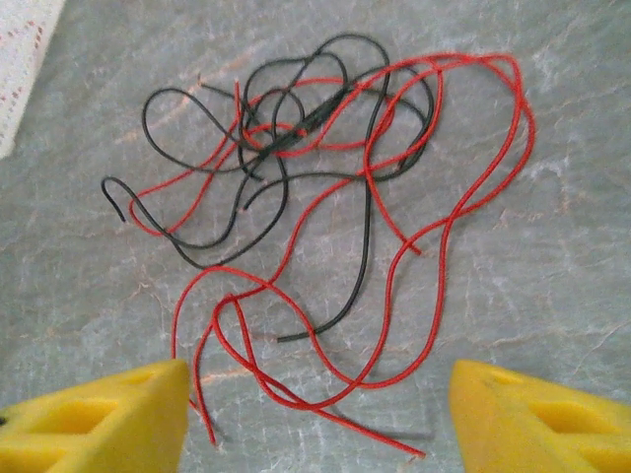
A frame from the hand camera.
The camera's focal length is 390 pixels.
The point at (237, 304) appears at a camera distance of 26.4 cm.
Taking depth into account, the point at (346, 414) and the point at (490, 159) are 17.6 cm apart.
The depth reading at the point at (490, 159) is 23.1 cm.
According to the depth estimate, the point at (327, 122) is 26.3 cm from the camera.
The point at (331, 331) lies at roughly 24.8 cm from the camera.
